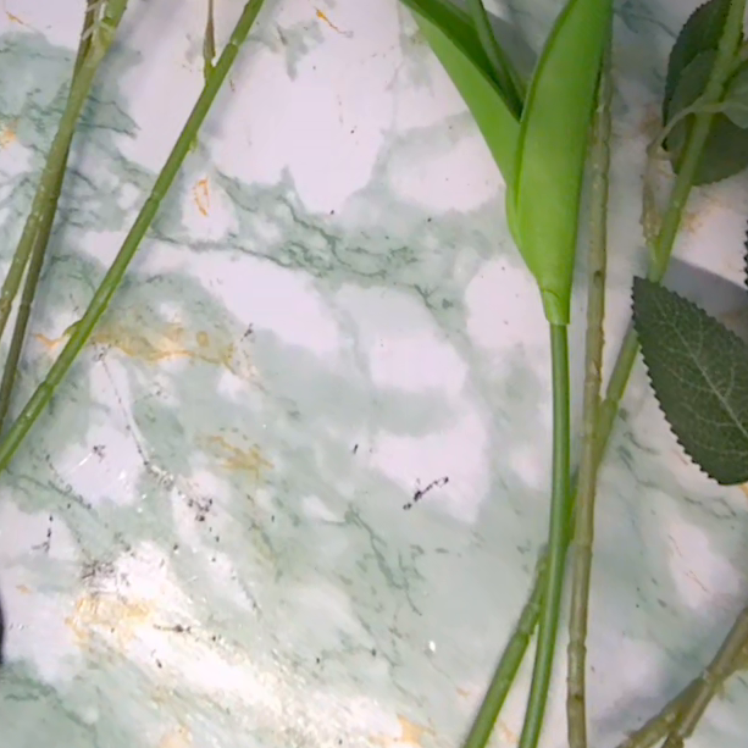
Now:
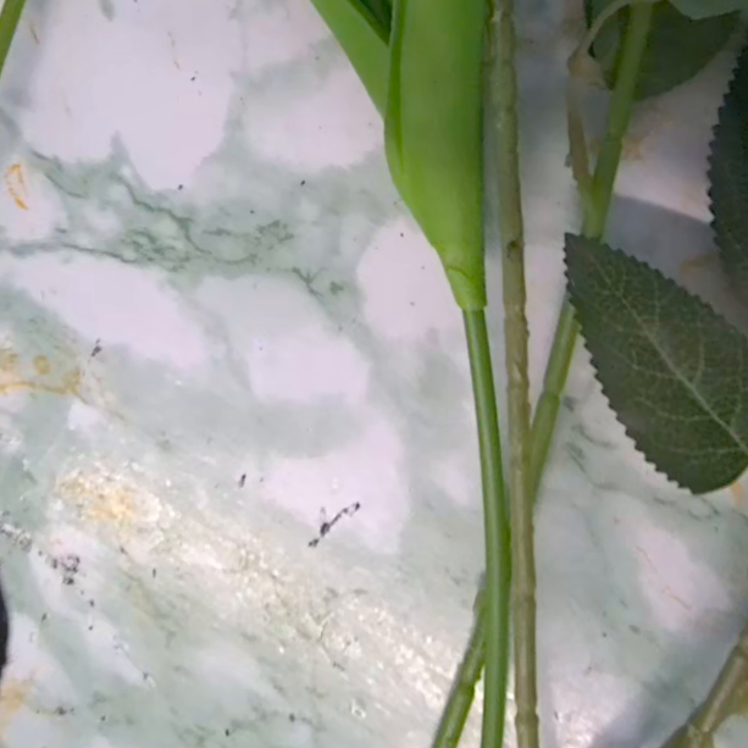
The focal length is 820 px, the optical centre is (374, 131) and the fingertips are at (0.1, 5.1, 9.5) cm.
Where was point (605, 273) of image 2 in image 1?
[663, 309]
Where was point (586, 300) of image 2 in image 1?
[646, 327]
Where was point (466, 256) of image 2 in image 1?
[559, 281]
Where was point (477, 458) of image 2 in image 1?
[549, 444]
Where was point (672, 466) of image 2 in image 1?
[704, 460]
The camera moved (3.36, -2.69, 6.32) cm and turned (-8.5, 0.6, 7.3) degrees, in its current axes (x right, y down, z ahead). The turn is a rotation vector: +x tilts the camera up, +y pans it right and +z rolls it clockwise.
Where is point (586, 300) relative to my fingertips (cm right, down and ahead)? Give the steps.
In image 1: (646, 327)
Lens distortion: small
With the camera's turn undone = (646, 327) rotated by (8.5, -0.6, -7.3) degrees = (645, 167)
Shift in y = 167 - 300 = -133 px
Pixels from centre = 167 - 131 = 36 px
Depth = (focal length · move down - pixels from centre · move ahead) / shift = (820 · (-2.69) - 36 · 6.32) / (-133) = (-2205.8 - 227.52) / (-133) = -2433.32 / (-133) = 18.3 cm
Right of the camera ≈ 4.7 cm
Down from the camera ≈ 3.5 cm
From the fingertips = (right, down, depth) - fingertips = (4.7, 3.5, 18.3) - (0.1, 5.1, 9.5) = (4.6, -1.6, 8.8) cm
Would the fingertips close on that exact spot? no
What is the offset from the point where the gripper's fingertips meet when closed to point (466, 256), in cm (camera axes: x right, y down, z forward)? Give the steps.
In image 1: (559, 281)
Lens distortion: small
With the camera's turn undone = (559, 281) rotated by (8.5, -0.6, -7.3) degrees = (557, 134)
Shift in y = 134 - 256 = -122 px
Pixels from centre = 134 - 131 = 3 px
Depth = (focal length · move down - pixels from centre · move ahead) / shift = (820 · (-2.69) - 3 · 6.32) / (-122) = (-2205.8 - 18.96) / (-122) = -2224.76 / (-122) = 18.2 cm
Right of the camera ≈ 2.1 cm
Down from the camera ≈ 2.6 cm
From the fingertips = (right, down, depth) - fingertips = (2.1, 2.6, 18.2) - (0.1, 5.1, 9.5) = (2.0, -2.5, 8.7) cm
Would the fingertips close on that exact spot? no
